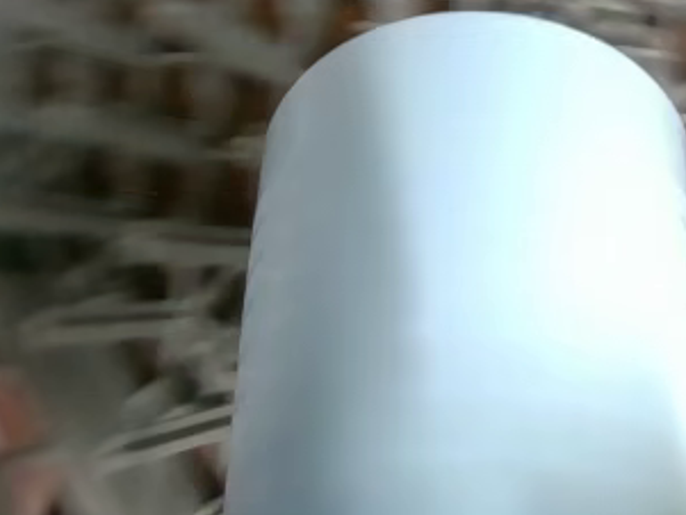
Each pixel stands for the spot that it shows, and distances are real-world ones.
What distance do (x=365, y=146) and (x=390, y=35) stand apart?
0.017 m

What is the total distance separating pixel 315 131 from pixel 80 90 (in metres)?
0.297

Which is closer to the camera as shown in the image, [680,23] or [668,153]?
[668,153]

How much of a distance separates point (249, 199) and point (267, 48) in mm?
64

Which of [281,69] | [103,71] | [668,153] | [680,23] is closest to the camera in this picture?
[668,153]

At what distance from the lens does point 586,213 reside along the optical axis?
0.085 m

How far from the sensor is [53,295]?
0.358m

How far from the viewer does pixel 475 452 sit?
2.94 inches

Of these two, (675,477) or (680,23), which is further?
(680,23)

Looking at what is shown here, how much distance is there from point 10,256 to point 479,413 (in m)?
0.326

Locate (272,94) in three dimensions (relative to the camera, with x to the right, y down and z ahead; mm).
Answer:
(-29, -69, 328)

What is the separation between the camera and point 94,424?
327mm

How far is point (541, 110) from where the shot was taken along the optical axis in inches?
3.54

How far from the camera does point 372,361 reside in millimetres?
81

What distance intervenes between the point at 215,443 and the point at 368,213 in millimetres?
267

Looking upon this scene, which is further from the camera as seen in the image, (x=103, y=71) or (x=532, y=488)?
(x=103, y=71)

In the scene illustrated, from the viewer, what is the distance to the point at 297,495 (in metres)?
0.080

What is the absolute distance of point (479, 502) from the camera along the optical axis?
7.3 centimetres

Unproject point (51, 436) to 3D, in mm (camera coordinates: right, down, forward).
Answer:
(-116, 72, 310)

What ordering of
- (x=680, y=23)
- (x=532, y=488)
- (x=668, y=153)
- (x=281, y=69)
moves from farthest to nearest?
(x=281, y=69)
(x=680, y=23)
(x=668, y=153)
(x=532, y=488)

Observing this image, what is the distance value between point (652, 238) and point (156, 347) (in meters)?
0.290

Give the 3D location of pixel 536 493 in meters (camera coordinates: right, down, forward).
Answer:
(0.020, 0.024, 0.073)

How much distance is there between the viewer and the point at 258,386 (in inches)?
3.65
